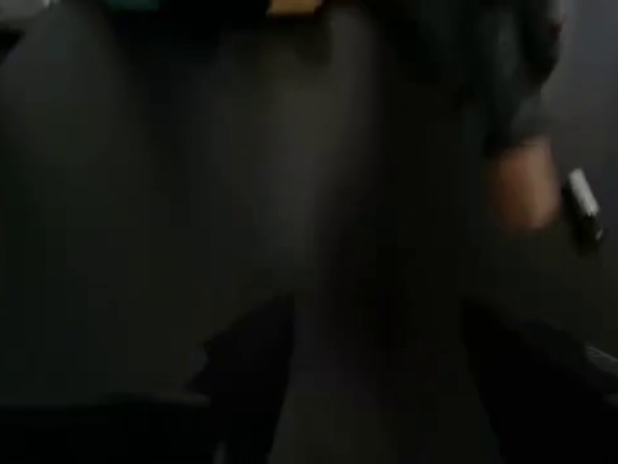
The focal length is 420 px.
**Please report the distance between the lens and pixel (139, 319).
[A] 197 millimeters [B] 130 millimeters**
[A] 197 millimeters

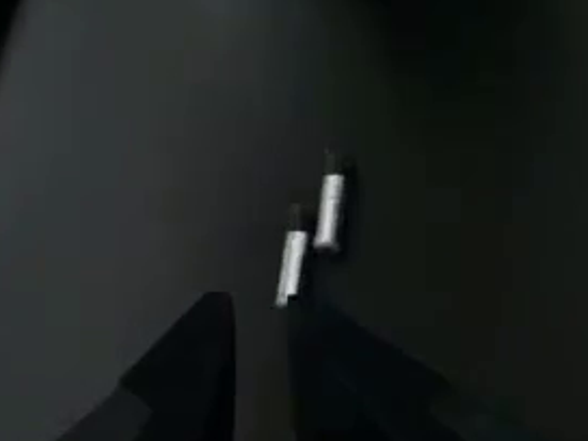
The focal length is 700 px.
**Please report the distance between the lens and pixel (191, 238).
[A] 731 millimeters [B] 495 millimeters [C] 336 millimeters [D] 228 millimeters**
[C] 336 millimeters

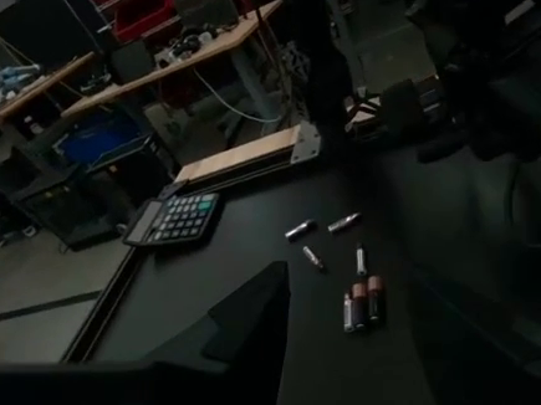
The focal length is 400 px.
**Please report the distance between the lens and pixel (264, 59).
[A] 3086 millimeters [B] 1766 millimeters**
[A] 3086 millimeters

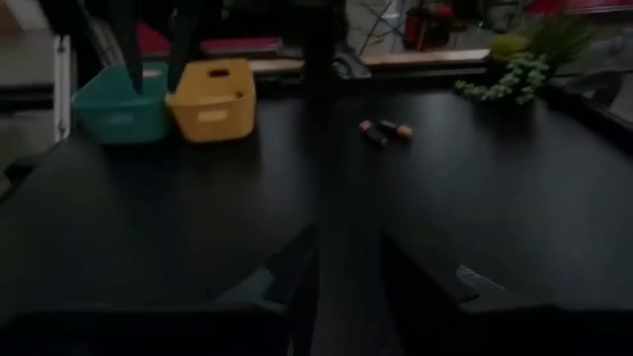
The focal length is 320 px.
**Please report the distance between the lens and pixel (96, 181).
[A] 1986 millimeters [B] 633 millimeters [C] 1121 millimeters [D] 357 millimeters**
[D] 357 millimeters

